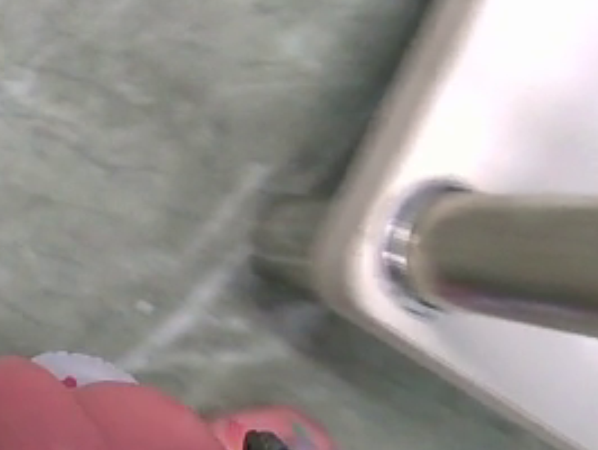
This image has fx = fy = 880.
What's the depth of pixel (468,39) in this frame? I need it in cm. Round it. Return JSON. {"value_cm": 20}
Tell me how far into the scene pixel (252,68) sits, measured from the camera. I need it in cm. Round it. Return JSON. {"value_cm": 25}
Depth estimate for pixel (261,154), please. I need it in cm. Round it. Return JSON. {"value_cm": 25}
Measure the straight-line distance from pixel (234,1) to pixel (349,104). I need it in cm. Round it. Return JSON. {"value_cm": 5}
